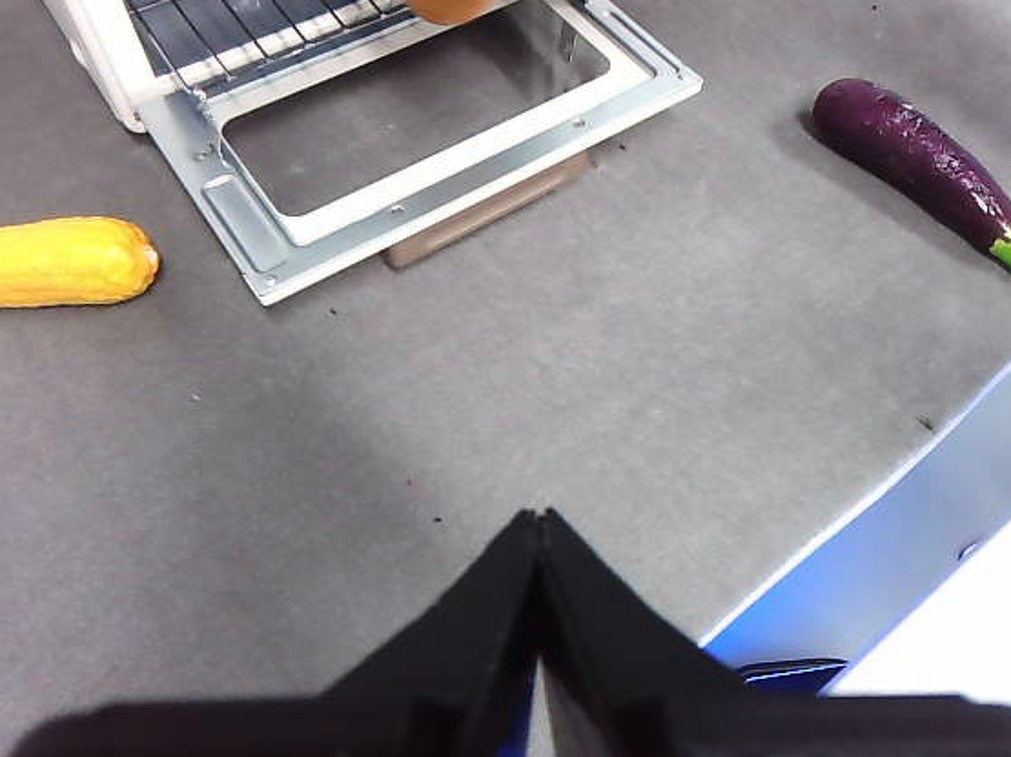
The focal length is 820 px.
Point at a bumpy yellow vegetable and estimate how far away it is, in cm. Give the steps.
Position in the image: (48, 261)
Endpoints: (47, 219), (52, 307)
Size in the image = √((52 − 47)² + (307 − 219)²) = 88 px
Real size ≈ 4.5 cm
Depth = focal length × real size ÷ size in the image = 820 × 4.5 ÷ 88 = 41.9 cm
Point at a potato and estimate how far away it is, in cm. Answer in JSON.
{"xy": [454, 0], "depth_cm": 40.8}
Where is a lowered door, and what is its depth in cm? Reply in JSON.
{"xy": [452, 124], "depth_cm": 53.1}
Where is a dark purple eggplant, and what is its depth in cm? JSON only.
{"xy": [924, 159], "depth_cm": 50.3}
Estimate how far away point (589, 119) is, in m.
0.475
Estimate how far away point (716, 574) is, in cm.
40.5
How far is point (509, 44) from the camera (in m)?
0.568
